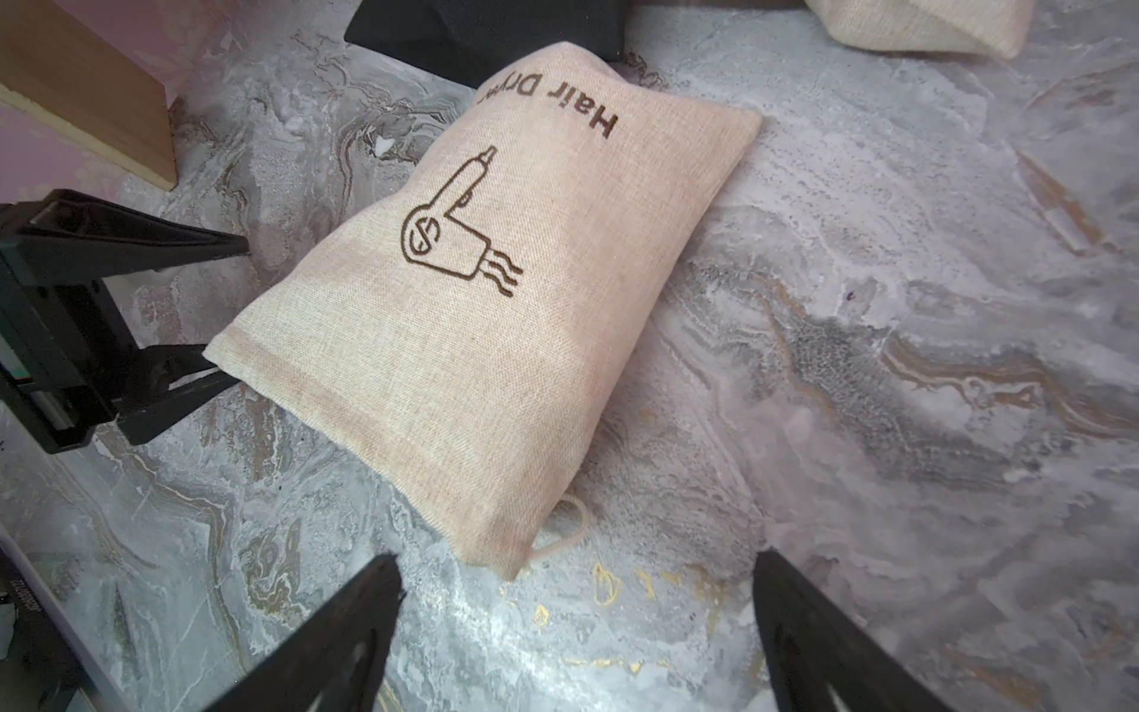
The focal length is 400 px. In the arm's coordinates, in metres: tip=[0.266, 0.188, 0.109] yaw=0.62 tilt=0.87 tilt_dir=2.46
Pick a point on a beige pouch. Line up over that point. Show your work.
Beige pouch: pixel (445, 337)
Where the gripper would land: (637, 547)
Offset right in the picture ≈ -0.066 m
Offset up in the picture ≈ 0.076 m
Picture right, in the arm's axes = (cos(yaw), sin(yaw)) = (cos(0.62), sin(0.62)) = (0.814, 0.581)
Picture up, in the arm's axes = (-sin(yaw), cos(yaw)) = (-0.581, 0.814)
Move = offset right * picture right + offset up * picture up = -0.066 * (0.814, 0.581) + 0.076 * (-0.581, 0.814) = (-0.098, 0.024) m
Goal = tip + move = (0.266, 0.188) + (-0.098, 0.024) = (0.168, 0.212) m
Length of the move = sqrt((-0.098)^2 + 0.024^2) = 0.101 m
Already lined up (within 0.02 m)? 0.101 >= 0.02, so no
